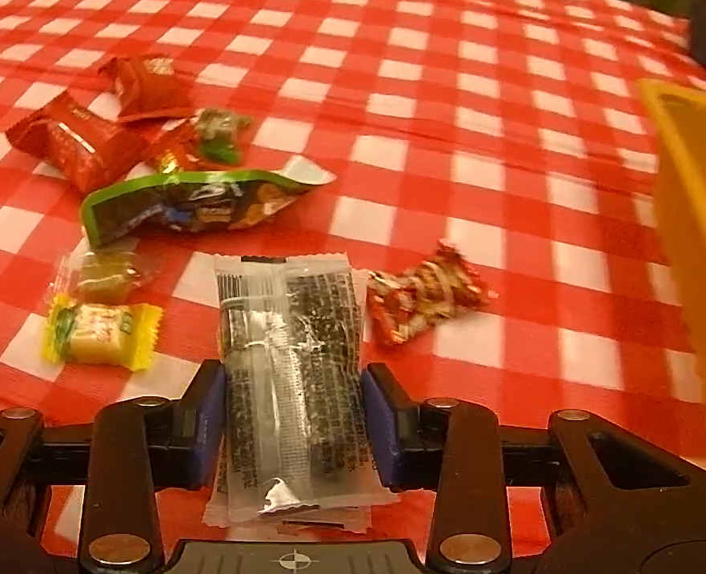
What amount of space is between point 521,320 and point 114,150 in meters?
0.212

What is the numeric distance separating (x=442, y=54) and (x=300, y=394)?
1.140ft

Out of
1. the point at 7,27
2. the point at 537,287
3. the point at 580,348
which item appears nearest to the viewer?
the point at 580,348

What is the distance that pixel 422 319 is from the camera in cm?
24.1

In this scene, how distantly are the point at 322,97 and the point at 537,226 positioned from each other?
0.506 ft

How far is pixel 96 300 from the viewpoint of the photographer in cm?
22.7

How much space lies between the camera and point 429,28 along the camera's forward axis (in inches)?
17.50

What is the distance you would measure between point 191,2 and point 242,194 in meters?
0.290

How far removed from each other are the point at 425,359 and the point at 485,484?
0.160m

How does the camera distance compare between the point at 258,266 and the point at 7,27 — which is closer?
the point at 258,266

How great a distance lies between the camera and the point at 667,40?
1.688 feet

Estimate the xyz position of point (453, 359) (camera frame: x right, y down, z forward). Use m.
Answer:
(0.040, 0.029, 0.236)

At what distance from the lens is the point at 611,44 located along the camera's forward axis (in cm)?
47.0

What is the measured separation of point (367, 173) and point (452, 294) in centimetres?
9.5

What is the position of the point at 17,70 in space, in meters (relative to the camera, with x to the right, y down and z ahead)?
(-0.233, -0.148, 0.350)

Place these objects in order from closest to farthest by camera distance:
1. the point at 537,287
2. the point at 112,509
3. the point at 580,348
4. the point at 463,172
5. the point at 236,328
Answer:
the point at 112,509
the point at 236,328
the point at 580,348
the point at 537,287
the point at 463,172

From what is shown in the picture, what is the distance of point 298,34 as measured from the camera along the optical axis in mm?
417

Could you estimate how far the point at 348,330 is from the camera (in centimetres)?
15.0

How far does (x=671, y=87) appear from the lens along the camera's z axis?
28.3cm

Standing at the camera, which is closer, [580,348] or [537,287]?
[580,348]

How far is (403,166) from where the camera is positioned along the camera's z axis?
316mm

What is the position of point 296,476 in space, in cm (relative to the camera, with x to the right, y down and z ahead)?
(-1.2, 4.3, 13.1)

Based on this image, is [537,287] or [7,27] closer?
[537,287]
